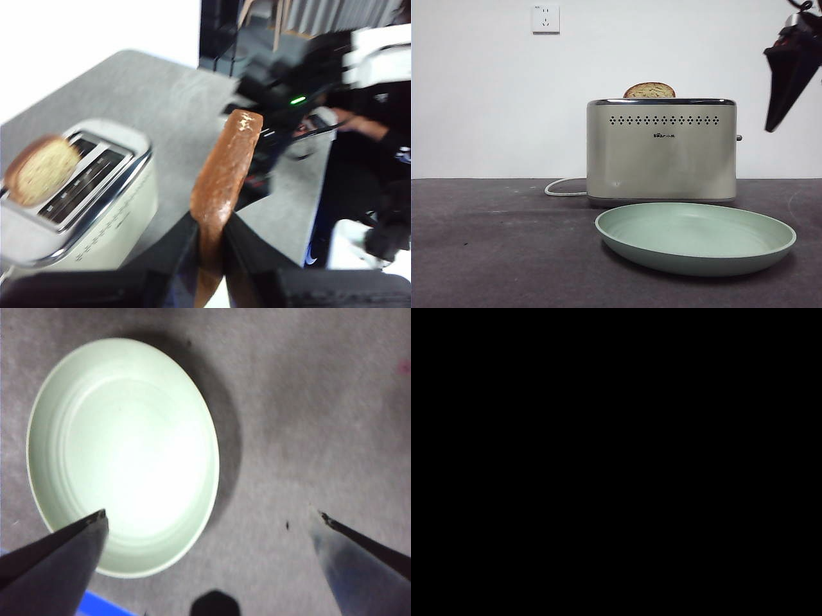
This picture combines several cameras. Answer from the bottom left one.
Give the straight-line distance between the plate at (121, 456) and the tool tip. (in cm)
16.5

